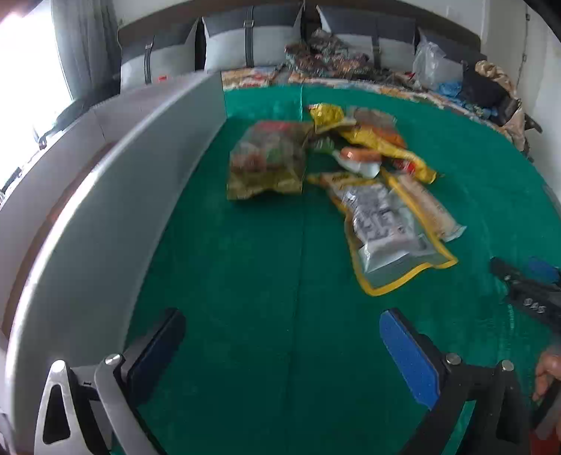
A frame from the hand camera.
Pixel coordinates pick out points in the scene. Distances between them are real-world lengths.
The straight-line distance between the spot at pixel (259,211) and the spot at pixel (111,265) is 136 millimeters.
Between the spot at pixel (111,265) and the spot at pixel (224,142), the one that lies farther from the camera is the spot at pixel (224,142).
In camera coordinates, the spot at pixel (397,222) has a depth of 169 millimeters.
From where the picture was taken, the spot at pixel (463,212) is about 206 millimeters away.
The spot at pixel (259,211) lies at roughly 212 millimeters from the camera.
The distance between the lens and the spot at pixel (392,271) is 147 millimeters.
